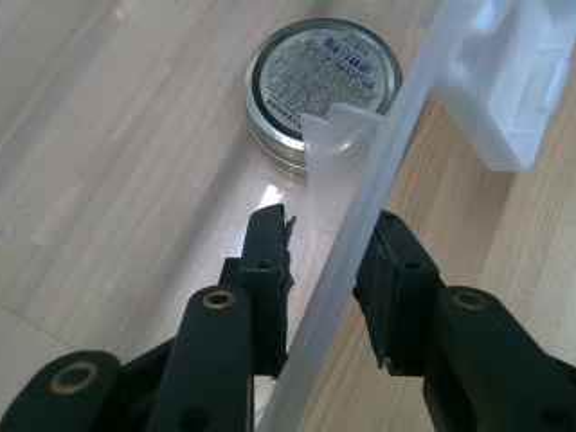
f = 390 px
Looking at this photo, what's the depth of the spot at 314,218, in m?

0.173 m

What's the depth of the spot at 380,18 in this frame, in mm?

204 mm

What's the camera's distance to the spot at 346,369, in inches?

6.1 in

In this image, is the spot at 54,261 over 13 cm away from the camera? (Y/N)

Y

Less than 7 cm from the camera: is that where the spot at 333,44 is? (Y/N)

N

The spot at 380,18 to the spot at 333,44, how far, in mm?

52 mm

